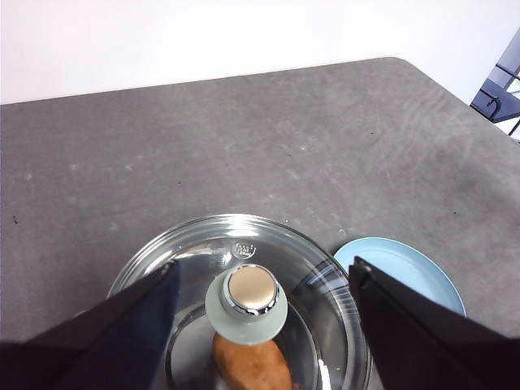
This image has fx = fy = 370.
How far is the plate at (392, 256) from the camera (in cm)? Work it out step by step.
Physical size ~ 17.0 cm
Edge pixels: (344, 246), (455, 287)
Apparent size = sqrt((455 - 344)**2 + (287 - 246)**2) = 118 px
Distance from the camera = focal length * physical size / apparent size = 370 * 17.0 / 118 = 53.3 cm
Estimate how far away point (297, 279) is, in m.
0.411
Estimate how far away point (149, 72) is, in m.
0.763
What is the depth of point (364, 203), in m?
0.672
